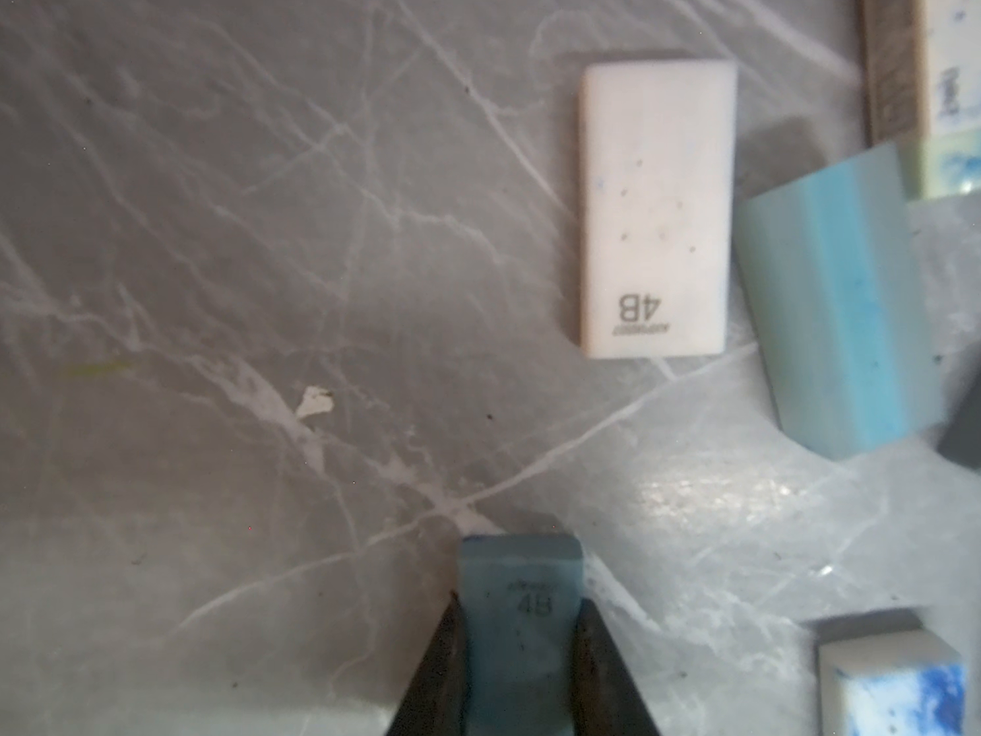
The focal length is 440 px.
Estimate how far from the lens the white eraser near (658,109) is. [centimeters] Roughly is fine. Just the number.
7
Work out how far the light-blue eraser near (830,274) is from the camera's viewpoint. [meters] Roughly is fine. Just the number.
0.07
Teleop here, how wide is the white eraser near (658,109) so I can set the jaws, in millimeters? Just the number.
24
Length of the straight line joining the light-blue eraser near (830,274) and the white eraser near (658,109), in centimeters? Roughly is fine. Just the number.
4
